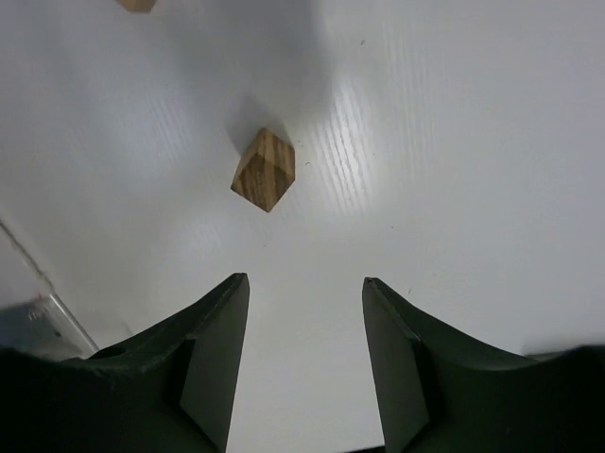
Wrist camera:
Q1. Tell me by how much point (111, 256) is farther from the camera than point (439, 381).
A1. The depth of point (111, 256) exceeds that of point (439, 381) by 10.1 in.

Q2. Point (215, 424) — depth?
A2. By my estimate, point (215, 424) is 3.7 in from the camera.

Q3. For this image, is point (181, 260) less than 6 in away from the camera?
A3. no

